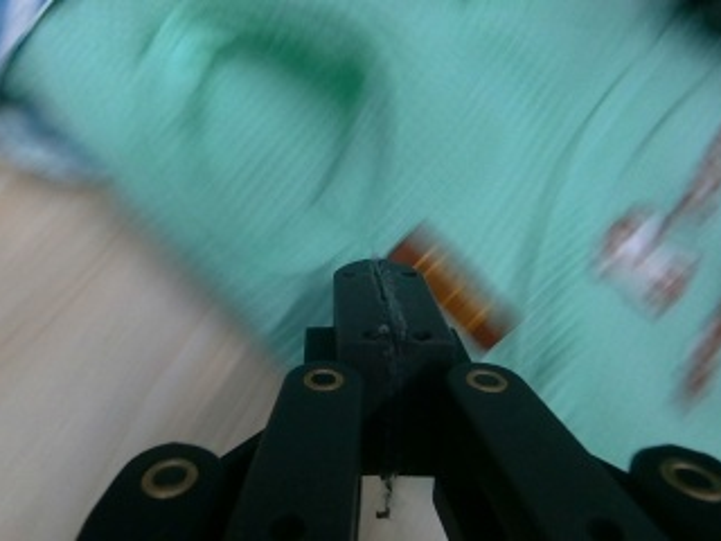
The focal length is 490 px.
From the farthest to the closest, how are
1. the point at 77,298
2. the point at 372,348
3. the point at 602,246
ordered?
1. the point at 602,246
2. the point at 77,298
3. the point at 372,348

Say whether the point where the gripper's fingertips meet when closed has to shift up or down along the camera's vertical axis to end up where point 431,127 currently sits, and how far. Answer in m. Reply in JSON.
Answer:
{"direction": "up", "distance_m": 0.047}

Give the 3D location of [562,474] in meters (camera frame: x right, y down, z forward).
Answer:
(0.022, 0.022, 0.054)

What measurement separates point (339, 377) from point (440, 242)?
6.3 cm

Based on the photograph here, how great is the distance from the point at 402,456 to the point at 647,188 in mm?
107

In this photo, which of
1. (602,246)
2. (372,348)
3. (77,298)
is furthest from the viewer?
(602,246)

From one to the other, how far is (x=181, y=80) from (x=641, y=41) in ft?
0.45

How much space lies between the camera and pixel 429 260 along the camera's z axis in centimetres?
12.4

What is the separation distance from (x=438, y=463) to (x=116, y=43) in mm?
135

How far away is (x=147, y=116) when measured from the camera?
127mm

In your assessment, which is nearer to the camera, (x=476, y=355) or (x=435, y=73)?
(x=476, y=355)

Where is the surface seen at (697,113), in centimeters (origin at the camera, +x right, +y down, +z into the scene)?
(9.8, -4.6, 14.8)

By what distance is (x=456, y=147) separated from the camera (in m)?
0.14

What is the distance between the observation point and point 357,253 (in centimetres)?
12.2

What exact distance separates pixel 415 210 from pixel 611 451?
2.86 inches

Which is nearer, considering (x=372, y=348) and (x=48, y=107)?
(x=372, y=348)

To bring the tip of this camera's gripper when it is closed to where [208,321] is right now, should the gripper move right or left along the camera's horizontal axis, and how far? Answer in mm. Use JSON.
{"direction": "left", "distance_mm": 38}

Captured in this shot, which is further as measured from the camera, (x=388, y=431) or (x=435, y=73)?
(x=435, y=73)

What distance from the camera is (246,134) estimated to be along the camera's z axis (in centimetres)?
12.9

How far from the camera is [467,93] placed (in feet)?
0.46

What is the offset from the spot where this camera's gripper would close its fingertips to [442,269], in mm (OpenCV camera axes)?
(18, -8, 10)

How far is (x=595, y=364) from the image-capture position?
0.12 m

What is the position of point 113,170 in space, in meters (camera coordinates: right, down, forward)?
(-0.063, -0.026, 0.121)

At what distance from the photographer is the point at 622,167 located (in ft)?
0.46

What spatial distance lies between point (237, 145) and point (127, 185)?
0.03 metres

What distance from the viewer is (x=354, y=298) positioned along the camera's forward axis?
0.290 ft

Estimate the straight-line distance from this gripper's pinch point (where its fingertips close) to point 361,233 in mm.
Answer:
20
